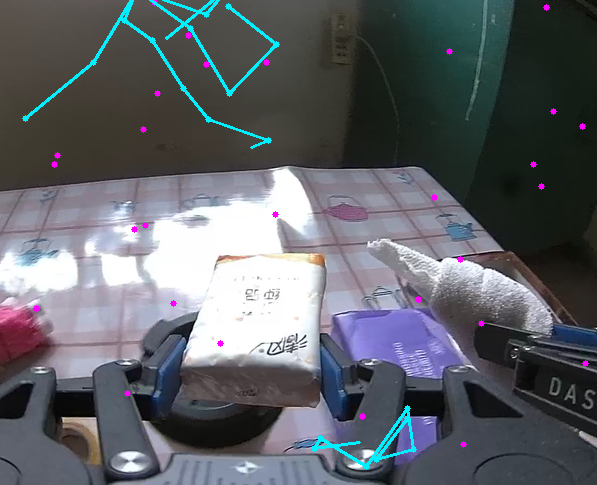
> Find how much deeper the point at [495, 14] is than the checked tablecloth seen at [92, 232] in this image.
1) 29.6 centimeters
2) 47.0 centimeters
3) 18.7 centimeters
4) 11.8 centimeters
3
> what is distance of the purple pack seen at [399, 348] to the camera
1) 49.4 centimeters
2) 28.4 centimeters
2
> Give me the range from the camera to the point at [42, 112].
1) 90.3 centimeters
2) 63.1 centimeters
1
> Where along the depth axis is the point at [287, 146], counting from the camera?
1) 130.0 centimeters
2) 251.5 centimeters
1
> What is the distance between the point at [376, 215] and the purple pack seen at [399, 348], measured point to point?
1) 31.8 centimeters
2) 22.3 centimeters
1
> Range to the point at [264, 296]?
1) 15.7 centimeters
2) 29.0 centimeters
1
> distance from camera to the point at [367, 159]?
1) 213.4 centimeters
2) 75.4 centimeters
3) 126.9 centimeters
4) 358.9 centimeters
3
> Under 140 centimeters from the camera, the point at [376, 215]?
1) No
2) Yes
2
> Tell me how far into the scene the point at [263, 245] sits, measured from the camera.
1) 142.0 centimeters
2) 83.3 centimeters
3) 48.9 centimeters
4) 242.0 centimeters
3
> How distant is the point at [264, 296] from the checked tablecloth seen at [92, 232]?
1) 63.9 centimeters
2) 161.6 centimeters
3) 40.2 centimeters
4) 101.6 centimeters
3
